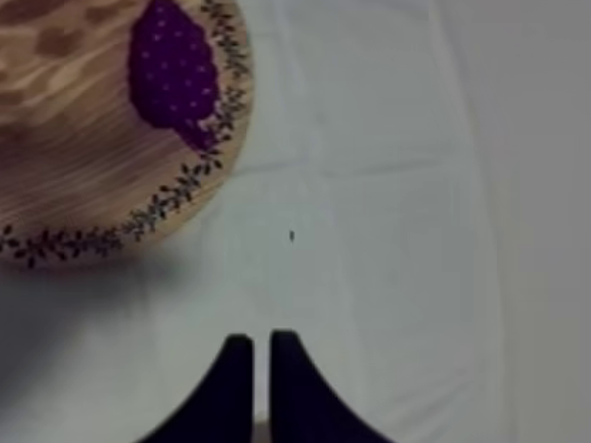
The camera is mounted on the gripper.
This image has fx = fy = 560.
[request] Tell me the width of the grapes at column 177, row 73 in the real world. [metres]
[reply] 0.06 m
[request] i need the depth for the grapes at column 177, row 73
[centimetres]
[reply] 37 cm
